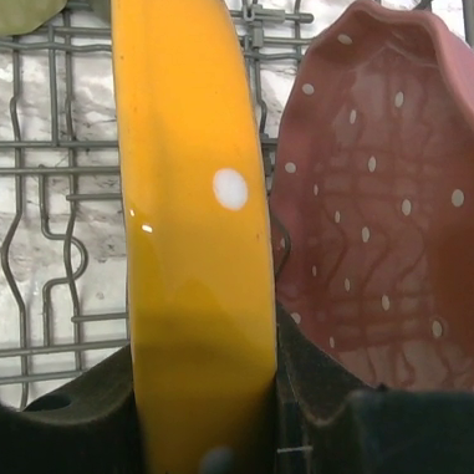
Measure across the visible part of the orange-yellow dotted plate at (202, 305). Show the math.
True size ≈ 2.2 cm
Opposite edges: (127, 239), (267, 229)
Apparent size = √((267 - 127)² + (239 - 229)²) = 140 px
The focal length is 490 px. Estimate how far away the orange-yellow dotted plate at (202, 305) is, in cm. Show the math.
Distance = focal length · true size / apparent size = 490 · 2.2 / 140 = 7.7 cm
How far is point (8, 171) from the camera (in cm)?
27.2
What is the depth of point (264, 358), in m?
0.081
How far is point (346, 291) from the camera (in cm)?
24.1
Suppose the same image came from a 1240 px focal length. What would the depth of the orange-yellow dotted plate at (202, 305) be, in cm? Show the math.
Distance = focal length · true size / apparent size = 1240 · 2.2 / 140 = 19.5 cm
